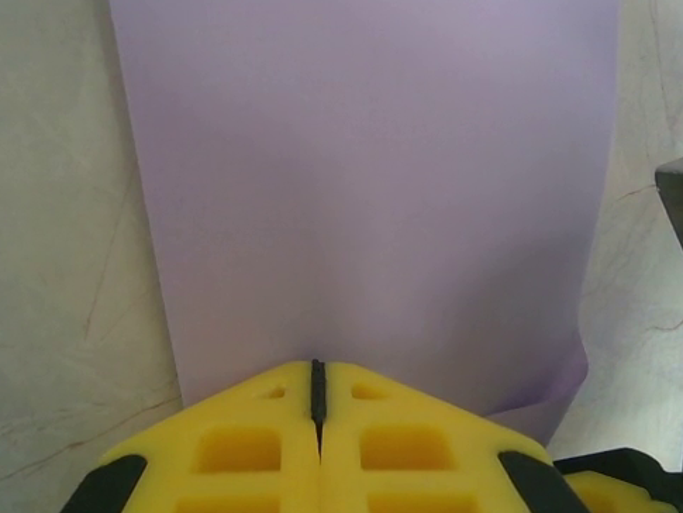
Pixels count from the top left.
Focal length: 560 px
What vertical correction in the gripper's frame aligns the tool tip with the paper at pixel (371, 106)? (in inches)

2 in up

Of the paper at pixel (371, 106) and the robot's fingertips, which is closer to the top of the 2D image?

the paper at pixel (371, 106)

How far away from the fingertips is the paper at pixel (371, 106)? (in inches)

2 in

